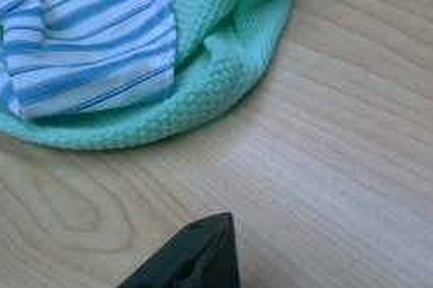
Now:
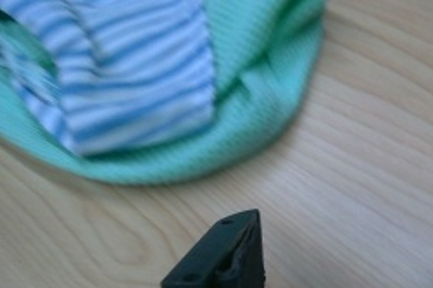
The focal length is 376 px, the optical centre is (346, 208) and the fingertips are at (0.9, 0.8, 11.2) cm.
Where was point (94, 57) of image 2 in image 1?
[44, 18]
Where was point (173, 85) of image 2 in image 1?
[131, 48]
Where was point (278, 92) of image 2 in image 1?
[243, 57]
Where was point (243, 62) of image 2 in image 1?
[206, 25]
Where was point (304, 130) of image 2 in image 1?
[270, 94]
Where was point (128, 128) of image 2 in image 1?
[81, 92]
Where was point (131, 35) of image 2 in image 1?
out of view
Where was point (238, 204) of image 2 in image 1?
[202, 170]
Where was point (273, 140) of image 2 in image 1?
[236, 104]
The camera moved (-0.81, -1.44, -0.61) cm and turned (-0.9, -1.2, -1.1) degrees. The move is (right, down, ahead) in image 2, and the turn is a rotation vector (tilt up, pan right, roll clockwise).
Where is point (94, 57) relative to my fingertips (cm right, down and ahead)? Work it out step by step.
In image 1: (44, 18)
Lens distortion: small
With the camera's turn undone = (44, 18) rotated by (0.9, 1.2, 1.1) degrees = (58, 8)
Disparity in y = 8 - 57 = -49 px
Pixels from centre = 8 - 208 = -200 px
Depth = (focal length · move down - pixels from centre · move ahead) / disparity = (376 · (-1.44) - (-200) · (-0.61)) / (-49) = (-541.44 - 122) / (-49) = -663.44 / (-49) = 13.5 cm
Right of the camera ≈ -9.2 cm
Down from the camera ≈ -5.5 cm
Offset = (right, down, depth) - fingertips = (-9.2, -5.5, 13.5) - (0.9, 0.8, 11.2) = (-10.1, -6.3, 2.3) cm
Would closing now pinch that exact spot? no
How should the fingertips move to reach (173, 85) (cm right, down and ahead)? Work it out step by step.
In image 1: (131, 48)
Lens distortion: small
With the camera's turn undone = (131, 48) rotated by (0.9, 1.2, 1.1) degrees = (143, 39)
Disparity in y = 39 - 85 = -46 px
Pixels from centre = 39 - 208 = -169 px
Depth = (focal length · move down - pixels from centre · move ahead) / disparity = (376 · (-1.44) - (-169) · (-0.61)) / (-46) = (-541.44 - 103.09) / (-46) = -644.53 / (-46) = 14.0 cm
Right of the camera = (x - centre x) · depth / focal length = (173 - 346) · 14.0 / 376 = -6.4 cm
Down from the camera = (y - centre y) · depth / focal length = (85 - 208) · 14.0 / 376 = -4.6 cm
Offset = (right, down, depth) - fingertips = (-6.4, -4.6, 14.0) - (0.9, 0.8, 11.2) = (-7.3, -5.4, 2.8) cm
Would closing now pinch that exact spot? no
